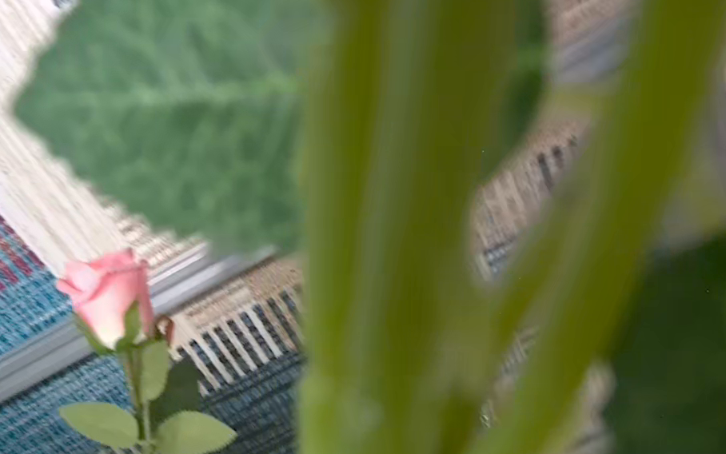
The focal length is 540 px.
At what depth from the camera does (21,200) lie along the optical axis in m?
0.456

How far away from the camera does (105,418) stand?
12.86 inches

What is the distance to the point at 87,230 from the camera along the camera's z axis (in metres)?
0.474

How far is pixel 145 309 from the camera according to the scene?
0.306 m

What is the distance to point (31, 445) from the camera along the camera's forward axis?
55.3 centimetres

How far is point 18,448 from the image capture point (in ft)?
1.810

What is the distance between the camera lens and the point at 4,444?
0.547m

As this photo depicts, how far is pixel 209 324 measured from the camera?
0.526 metres

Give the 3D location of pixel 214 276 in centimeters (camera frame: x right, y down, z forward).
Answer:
(-13.9, 4.5, 49.6)

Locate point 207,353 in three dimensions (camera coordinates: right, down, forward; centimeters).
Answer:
(-15.9, 12.1, 53.7)

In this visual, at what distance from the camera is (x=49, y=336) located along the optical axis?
0.484m
